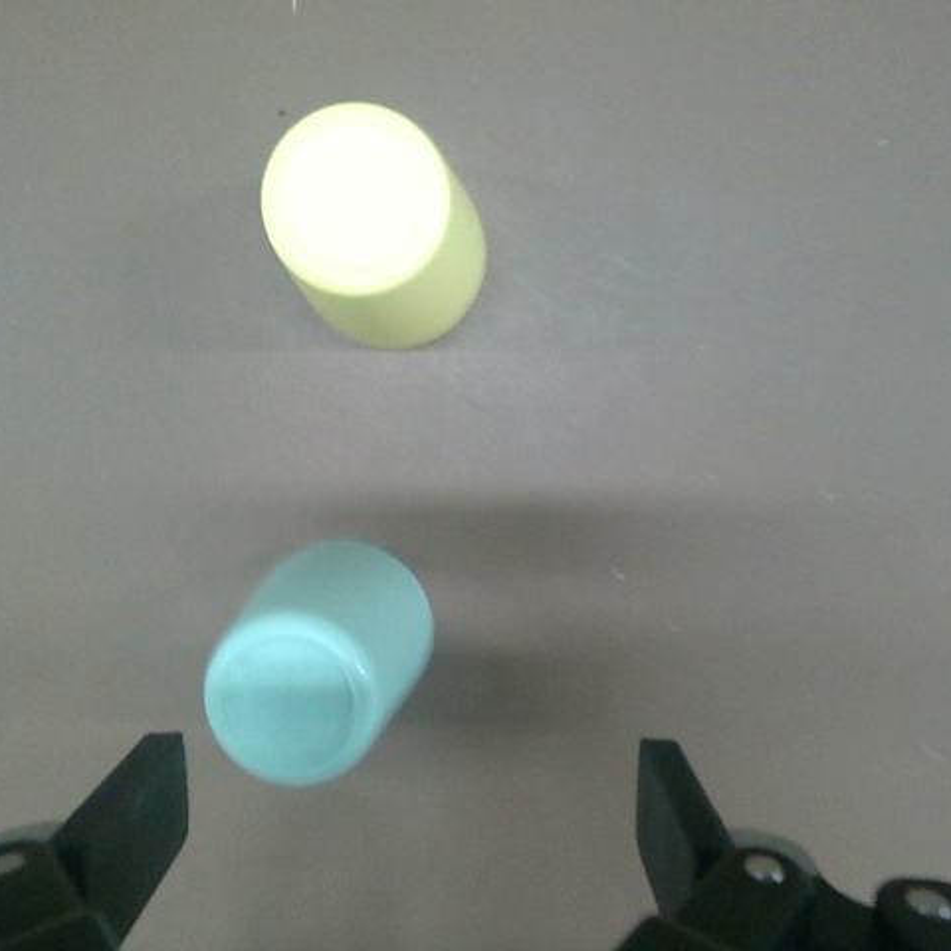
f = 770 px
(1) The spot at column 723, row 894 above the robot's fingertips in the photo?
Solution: no
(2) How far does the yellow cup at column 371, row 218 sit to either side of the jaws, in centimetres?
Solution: left by 1.7 centimetres
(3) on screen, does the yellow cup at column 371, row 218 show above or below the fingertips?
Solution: above
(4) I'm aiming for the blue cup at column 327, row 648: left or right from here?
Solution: left
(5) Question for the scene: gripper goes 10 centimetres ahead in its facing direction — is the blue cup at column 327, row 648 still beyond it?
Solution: no
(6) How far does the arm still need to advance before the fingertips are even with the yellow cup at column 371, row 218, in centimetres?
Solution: 7.3 centimetres
